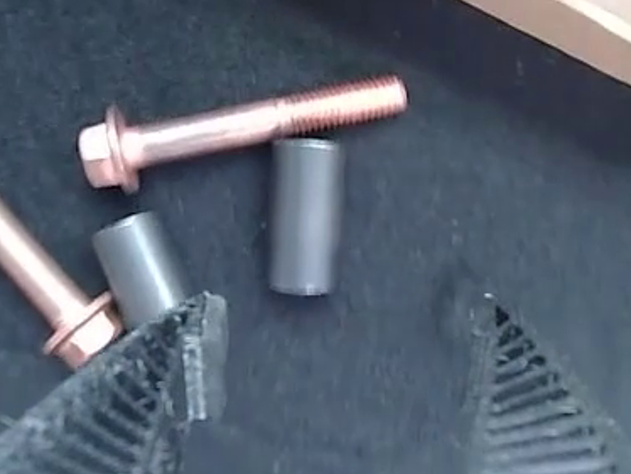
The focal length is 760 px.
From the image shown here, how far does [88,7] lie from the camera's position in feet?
0.674

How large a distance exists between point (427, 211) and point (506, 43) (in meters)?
0.049

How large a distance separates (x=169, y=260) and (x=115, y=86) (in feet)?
0.171

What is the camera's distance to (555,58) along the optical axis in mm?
206

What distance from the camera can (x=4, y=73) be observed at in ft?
0.681

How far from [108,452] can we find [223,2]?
0.461ft

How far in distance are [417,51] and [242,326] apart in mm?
89

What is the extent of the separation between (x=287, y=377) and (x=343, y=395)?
0.63 inches

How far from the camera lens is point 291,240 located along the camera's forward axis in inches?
7.74

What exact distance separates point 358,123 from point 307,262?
4.2cm

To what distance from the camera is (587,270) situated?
0.210 meters

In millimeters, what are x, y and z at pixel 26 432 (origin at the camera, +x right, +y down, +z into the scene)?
(-37, 25, 98)

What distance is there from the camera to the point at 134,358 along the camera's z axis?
0.380ft

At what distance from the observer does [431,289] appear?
8.29 inches

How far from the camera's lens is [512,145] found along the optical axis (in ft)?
0.684

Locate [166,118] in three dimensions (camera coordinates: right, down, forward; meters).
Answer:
(-0.041, -0.033, 0.208)

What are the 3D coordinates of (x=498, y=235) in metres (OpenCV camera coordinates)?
(0.049, -0.001, 0.210)

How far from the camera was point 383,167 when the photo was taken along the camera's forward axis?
0.209 m
